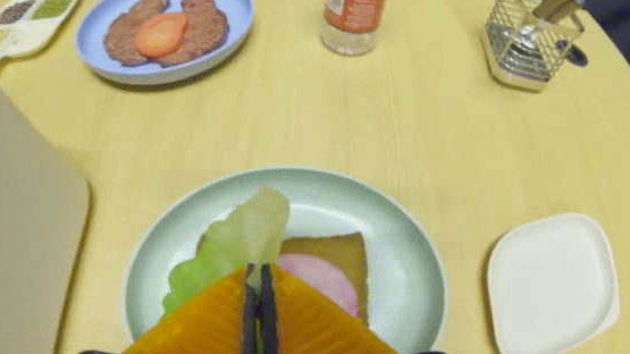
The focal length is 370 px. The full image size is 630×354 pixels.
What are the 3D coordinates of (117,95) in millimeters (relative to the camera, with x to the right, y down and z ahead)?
(-196, -87, 317)

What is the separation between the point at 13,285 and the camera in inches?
5.77

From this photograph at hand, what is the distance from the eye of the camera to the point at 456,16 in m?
0.430

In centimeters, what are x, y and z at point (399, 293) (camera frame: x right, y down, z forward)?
(6.0, 9.5, 23.9)

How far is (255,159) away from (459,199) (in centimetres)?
17.4

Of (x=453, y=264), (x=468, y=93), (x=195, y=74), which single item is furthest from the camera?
(x=468, y=93)

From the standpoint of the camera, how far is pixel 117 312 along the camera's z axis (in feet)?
0.709

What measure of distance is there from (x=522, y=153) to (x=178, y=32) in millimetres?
380

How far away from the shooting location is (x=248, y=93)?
13.16 inches

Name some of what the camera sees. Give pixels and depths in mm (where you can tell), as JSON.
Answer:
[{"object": "desk", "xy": [417, 117], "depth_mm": 335}, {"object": "leafy greens", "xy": [229, 247]}, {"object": "green plate", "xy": [405, 230], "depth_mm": 252}, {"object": "bread", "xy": [339, 253], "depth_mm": 234}]

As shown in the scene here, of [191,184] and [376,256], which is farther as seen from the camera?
[191,184]

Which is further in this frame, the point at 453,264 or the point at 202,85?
the point at 202,85

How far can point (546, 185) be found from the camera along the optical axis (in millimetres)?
302

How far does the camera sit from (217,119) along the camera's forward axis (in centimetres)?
31.5

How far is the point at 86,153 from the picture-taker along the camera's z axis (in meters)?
0.279

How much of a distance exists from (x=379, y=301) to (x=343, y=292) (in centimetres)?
3.7

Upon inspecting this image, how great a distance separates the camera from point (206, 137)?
0.993 ft

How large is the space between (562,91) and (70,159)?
1.806ft
